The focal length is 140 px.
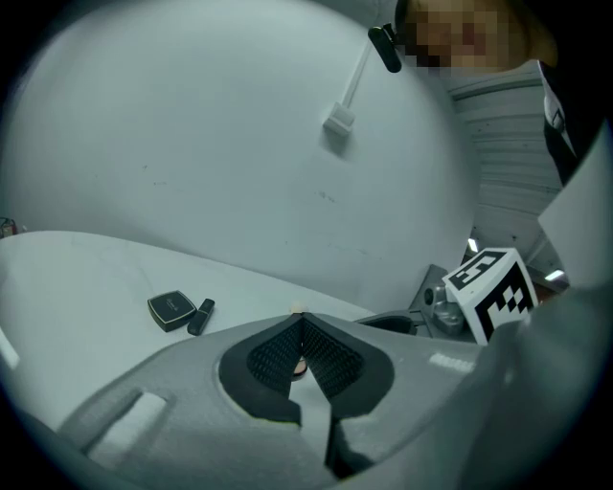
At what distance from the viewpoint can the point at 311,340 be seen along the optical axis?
0.090m

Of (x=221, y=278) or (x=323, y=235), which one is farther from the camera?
(x=323, y=235)

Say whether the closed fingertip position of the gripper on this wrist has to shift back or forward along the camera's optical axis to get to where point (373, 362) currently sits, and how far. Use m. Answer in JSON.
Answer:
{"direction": "back", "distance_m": 0.062}

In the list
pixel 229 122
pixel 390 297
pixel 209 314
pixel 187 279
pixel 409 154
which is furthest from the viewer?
pixel 390 297

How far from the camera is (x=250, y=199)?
1.339ft

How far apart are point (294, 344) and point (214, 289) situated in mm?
290

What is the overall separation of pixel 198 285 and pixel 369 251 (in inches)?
24.37

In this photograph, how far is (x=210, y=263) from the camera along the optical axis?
0.389m

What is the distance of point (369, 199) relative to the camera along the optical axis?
0.538 meters

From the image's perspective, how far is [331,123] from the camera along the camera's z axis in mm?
389

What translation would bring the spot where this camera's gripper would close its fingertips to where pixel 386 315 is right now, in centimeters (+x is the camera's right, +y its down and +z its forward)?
(9.5, 3.8, 4.9)

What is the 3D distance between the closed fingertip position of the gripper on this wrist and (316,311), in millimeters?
303

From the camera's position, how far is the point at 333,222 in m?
0.513

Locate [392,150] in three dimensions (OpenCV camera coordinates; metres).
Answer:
(0.381, -0.410, 0.517)

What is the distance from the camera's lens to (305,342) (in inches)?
3.83

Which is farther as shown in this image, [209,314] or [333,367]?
[209,314]

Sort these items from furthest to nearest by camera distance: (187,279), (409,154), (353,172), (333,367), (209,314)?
1. (409,154)
2. (353,172)
3. (187,279)
4. (209,314)
5. (333,367)

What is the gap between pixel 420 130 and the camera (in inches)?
21.49

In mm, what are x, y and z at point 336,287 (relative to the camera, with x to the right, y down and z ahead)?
(132, 189, 594)

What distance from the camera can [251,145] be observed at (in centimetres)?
36.6

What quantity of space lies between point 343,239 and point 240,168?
0.426 m

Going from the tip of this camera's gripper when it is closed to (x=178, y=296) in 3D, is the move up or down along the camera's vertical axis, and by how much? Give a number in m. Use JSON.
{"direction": "down", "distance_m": 0.041}

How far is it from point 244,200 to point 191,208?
16.6 centimetres

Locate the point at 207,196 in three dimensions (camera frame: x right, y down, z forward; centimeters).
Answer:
(-28.7, -13.7, 36.5)

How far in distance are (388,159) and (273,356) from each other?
72.6cm

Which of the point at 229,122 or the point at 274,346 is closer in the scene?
the point at 274,346

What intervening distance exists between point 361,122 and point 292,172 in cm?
36.0
